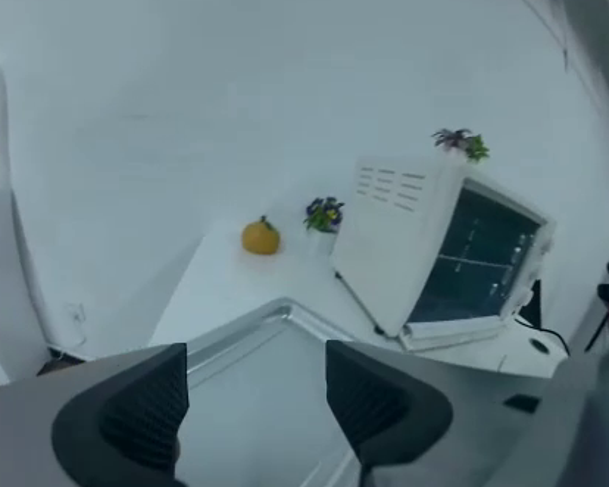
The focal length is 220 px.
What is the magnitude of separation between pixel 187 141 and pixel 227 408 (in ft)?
1.935

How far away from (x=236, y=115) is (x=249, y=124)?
4.2 cm

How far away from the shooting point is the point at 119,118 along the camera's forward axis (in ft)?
1.384

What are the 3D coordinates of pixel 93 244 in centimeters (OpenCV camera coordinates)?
(-66.3, 1.0, 51.0)

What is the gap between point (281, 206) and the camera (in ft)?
2.050

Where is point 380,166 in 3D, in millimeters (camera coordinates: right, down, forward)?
(137, -133, 383)

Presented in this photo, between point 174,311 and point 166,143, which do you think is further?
point 166,143

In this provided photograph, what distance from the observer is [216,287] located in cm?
36.7

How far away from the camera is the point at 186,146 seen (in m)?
0.503

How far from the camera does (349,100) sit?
0.569m

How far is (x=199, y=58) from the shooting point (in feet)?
1.408

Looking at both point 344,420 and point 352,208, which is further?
point 352,208

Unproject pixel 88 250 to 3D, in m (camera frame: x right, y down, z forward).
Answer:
(-0.688, 0.030, 0.510)

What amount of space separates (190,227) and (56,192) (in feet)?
1.577

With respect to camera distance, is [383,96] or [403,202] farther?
[383,96]

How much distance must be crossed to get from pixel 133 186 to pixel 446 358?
0.805m

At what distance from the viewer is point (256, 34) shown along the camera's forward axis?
0.444 meters

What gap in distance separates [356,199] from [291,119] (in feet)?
0.960

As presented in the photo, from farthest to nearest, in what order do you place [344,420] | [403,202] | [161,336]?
1. [403,202]
2. [161,336]
3. [344,420]

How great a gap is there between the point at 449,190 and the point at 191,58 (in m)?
0.645

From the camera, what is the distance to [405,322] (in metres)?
0.328

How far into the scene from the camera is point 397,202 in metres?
0.335

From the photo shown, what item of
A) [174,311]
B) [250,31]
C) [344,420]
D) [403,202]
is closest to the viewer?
[344,420]
